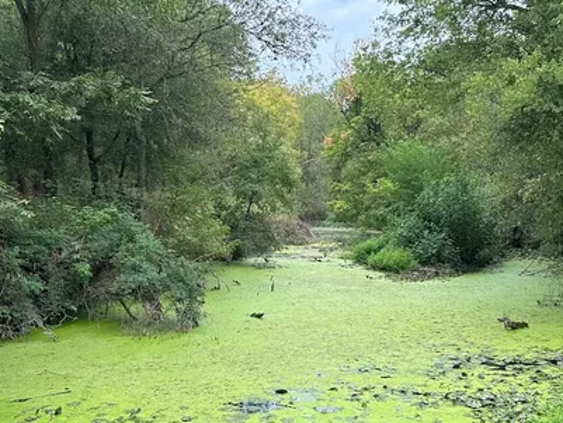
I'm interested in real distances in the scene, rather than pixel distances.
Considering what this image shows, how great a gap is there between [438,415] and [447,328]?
3650 millimetres

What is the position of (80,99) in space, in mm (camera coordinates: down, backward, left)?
(-1627, -9937, 2917)

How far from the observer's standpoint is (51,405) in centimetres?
588

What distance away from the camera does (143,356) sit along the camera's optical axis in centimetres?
769

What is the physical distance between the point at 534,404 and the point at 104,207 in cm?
720

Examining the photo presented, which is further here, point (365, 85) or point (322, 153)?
point (322, 153)

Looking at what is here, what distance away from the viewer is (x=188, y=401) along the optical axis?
6.02 meters

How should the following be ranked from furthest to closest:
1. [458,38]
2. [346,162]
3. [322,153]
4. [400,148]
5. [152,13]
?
[322,153] → [346,162] → [400,148] → [458,38] → [152,13]

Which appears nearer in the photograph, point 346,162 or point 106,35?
point 106,35

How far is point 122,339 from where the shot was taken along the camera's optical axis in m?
8.56

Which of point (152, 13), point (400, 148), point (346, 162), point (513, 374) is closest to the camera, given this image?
point (513, 374)

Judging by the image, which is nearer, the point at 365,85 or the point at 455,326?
the point at 455,326

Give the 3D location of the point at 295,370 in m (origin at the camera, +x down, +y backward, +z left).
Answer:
(1.68, -7.01, -0.15)

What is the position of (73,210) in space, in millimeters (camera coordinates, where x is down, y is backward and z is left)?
(-10, -9944, 3042)

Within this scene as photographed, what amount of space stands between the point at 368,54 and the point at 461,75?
108 inches

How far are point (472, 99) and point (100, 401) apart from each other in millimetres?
9063

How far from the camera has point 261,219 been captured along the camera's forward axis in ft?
58.8

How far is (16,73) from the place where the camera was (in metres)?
10.1

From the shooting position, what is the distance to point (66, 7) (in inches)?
451

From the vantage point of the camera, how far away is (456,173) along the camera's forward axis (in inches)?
678

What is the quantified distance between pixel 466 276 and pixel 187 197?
649cm

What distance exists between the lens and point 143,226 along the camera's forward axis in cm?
1029

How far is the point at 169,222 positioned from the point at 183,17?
417 centimetres
